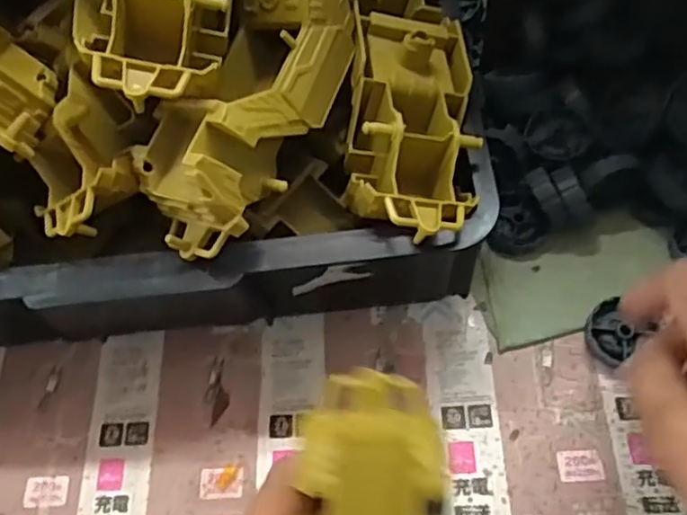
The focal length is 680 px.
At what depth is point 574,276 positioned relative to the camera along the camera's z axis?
408 millimetres

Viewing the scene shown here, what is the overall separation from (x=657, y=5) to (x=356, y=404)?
31.6 centimetres

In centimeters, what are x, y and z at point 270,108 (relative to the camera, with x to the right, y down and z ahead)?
(-3.2, -6.4, 29.5)

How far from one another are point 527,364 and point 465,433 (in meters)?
0.054

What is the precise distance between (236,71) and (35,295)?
14.2 cm

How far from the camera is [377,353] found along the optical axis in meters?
0.392

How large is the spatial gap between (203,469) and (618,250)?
0.909 ft

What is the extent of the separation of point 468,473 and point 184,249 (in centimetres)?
18.8

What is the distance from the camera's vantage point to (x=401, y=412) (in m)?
0.255

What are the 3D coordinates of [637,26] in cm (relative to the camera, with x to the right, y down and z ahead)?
(17.8, -13.9, 40.8)

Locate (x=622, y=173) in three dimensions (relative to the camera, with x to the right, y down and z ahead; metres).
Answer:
(0.162, -0.048, 0.390)

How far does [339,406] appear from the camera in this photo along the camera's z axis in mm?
253

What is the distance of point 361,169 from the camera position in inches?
13.04

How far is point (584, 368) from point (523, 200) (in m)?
0.107

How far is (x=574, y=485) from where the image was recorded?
35.0 cm

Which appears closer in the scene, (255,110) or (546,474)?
(255,110)

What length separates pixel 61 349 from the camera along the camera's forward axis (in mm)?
408

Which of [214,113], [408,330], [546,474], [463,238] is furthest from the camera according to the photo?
[408,330]

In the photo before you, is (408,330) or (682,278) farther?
(408,330)

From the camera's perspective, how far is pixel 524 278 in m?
0.407

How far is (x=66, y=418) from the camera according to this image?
389 mm

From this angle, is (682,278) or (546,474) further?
(546,474)

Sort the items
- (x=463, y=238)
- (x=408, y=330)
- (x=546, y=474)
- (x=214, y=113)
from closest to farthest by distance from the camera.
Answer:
(x=214, y=113)
(x=463, y=238)
(x=546, y=474)
(x=408, y=330)
